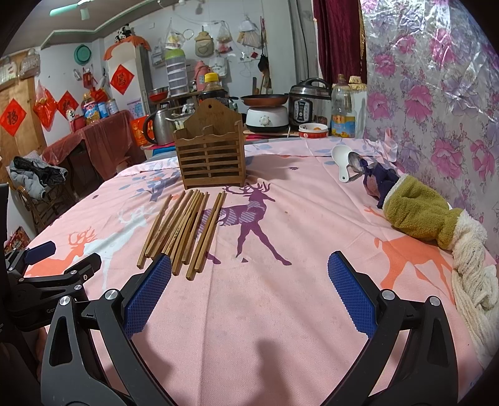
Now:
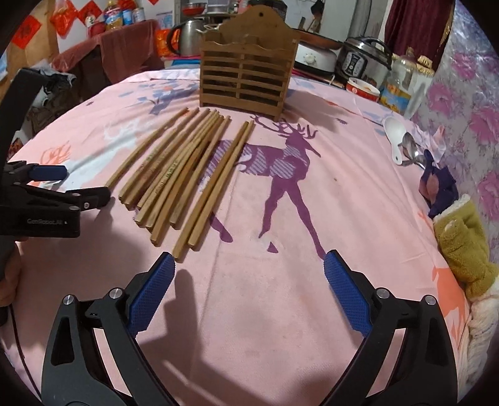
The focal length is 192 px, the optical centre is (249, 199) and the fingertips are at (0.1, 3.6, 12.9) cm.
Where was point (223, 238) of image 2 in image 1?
[215, 262]
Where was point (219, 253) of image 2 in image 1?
[213, 270]
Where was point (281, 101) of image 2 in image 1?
[241, 170]
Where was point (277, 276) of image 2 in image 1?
[249, 273]
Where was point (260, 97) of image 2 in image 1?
[225, 172]
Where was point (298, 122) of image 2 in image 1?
[257, 182]
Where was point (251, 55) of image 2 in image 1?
[210, 143]
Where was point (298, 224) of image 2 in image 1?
[260, 245]
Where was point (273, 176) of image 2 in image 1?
[241, 223]
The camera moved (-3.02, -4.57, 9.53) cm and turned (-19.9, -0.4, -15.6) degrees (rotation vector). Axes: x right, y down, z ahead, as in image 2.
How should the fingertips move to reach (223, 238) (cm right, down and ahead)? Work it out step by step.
Match in image 1: (215, 262)
Lens distortion: small
Without the rotation = (215, 262) rotated by (19.9, 0.4, 15.6) degrees = (212, 183)
Parallax in y = 183 - 238 = -55 px
Pixels from centre = 183 - 199 = -16 px
Depth = (focal length · move down - pixels from centre · move ahead) / parallax = (192 · (-4.57) - (-16) · 9.53) / (-55) = (-877.44 - (-152.48)) / (-55) = -724.96 / (-55) = 13.2 cm
Right of the camera = (x - centre x) · depth / focal length = (223 - 249) · 13.2 / 192 = -1.8 cm
Down from the camera = (y - centre y) · depth / focal length = (238 - 199) · 13.2 / 192 = 2.7 cm
Offset = (right, down, depth) - fingertips = (-1.8, 2.7, 13.2) - (0.1, 3.6, 12.9) = (-1.9, -0.9, 0.3) cm
Would closing now pinch that exact spot? maybe
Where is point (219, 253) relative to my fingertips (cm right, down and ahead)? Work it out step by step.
Match in image 1: (213, 270)
Lens distortion: small
Without the rotation = (213, 270) rotated by (19.9, 0.4, 15.6) degrees = (208, 190)
Parallax in y = 190 - 253 = -63 px
Pixels from centre = 190 - 199 = -9 px
Depth = (focal length · move down - pixels from centre · move ahead) / parallax = (192 · (-4.57) - (-9) · 9.53) / (-63) = (-877.44 - (-85.77)) / (-63) = -791.67 / (-63) = 12.6 cm
Right of the camera = (x - centre x) · depth / focal length = (219 - 249) · 12.6 / 192 = -2.0 cm
Down from the camera = (y - centre y) · depth / focal length = (253 - 199) · 12.6 / 192 = 3.5 cm
Offset = (right, down, depth) - fingertips = (-2.0, 3.5, 12.6) - (0.1, 3.6, 12.9) = (-2.1, -0.1, -0.3) cm
Would closing now pinch that exact spot? maybe
